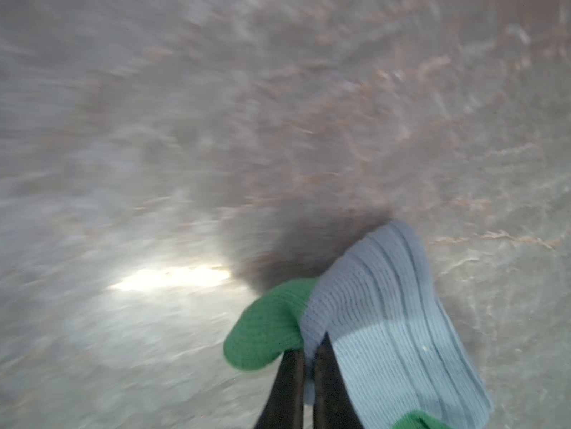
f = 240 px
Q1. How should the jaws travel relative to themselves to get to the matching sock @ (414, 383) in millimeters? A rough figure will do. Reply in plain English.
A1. Along the gripper's own axes, the matching sock @ (414, 383) is offset from the fingertips by 54 mm right, 38 mm down and 9 mm forward.

